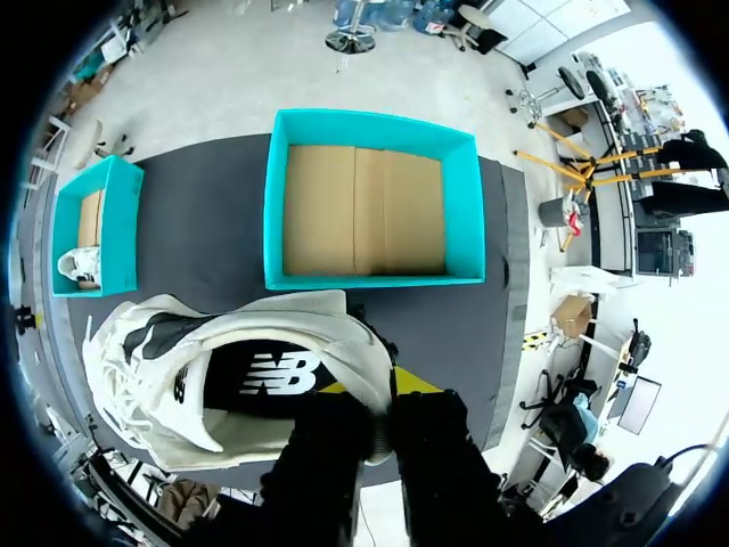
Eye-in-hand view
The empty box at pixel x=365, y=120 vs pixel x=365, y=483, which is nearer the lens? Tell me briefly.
The empty box at pixel x=365, y=120, I think.
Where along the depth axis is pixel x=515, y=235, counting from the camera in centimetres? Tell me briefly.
Estimated at 60.6 cm.
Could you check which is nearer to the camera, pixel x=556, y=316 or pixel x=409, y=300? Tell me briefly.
Pixel x=409, y=300, by the look of it.
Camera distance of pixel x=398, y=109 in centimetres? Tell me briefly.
About 124.7 cm.
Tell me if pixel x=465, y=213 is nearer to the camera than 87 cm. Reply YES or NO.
YES
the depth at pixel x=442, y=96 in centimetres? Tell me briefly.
About 132.0 cm.
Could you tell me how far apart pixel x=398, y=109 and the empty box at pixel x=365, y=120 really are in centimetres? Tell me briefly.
121.5 cm
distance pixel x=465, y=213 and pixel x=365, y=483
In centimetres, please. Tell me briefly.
Close to 80.3 cm.
